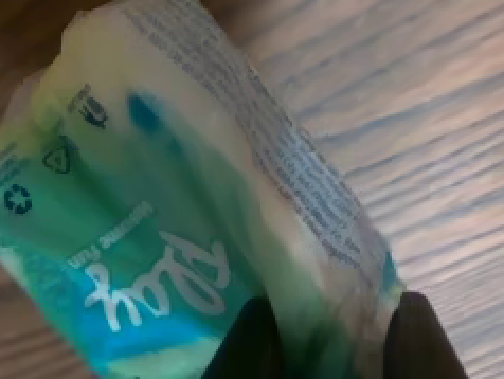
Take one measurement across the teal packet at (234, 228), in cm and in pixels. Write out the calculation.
True size ≈ 4.4 cm
Edge pixels: (88, 360), (316, 155)
Size in pixels = sqrt((316 - 88)^2 + (360 - 155)^2) = 307 px
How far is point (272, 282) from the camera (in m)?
0.084
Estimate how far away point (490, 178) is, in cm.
17.0
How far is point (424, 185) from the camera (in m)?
0.168
